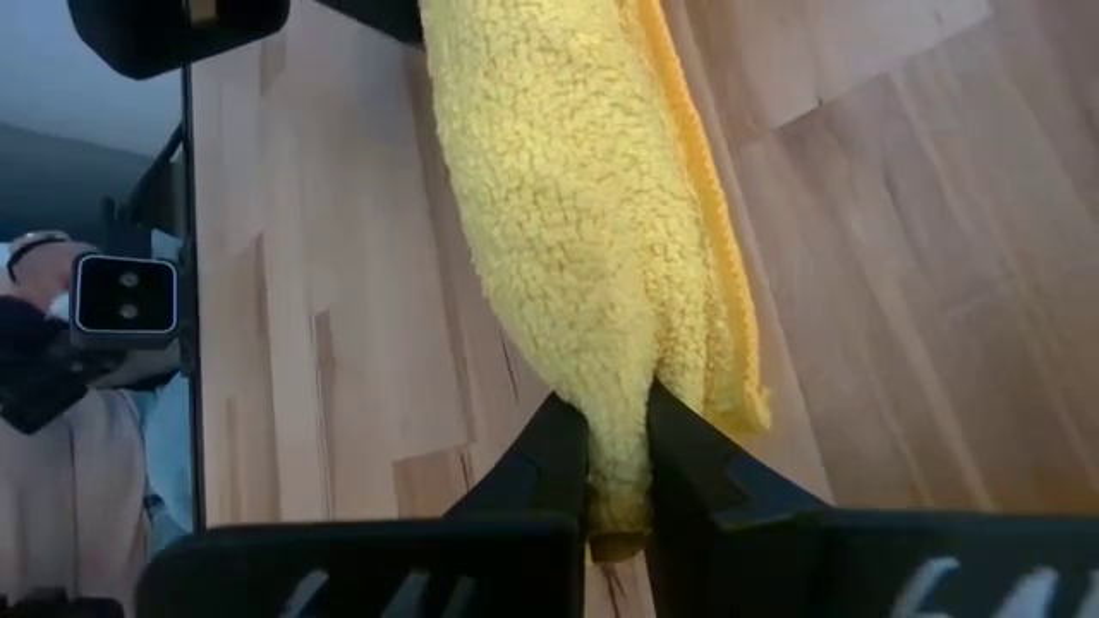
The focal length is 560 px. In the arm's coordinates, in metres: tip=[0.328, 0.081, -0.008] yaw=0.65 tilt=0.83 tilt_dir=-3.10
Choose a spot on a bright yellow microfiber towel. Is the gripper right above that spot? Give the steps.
Bright yellow microfiber towel: at (589, 191)
Where the gripper would land: (631, 403)
Gap right in the picture ~ 0.003 m
Gap up in the picture ~ 0.039 m
Picture right, in the arm's axes = (cos(yaw), sin(yaw)) = (cos(0.65), sin(0.65)) = (0.796, 0.605)
Picture up, in the arm's axes = (-sin(yaw), cos(yaw)) = (-0.605, 0.796)
Move = gap right * picture right + gap up * picture up = 0.003 * (0.796, 0.605) + 0.039 * (-0.605, 0.796) = (-0.021, 0.033) m
Goal = tip + move = (0.328, 0.081) + (-0.021, 0.033) = (0.307, 0.114) m
Length of the move = sqrt((-0.021)**2 + 0.033**2) = 0.039 m
Lined up (within 0.02 m)? 0.039 >= 0.02, so no
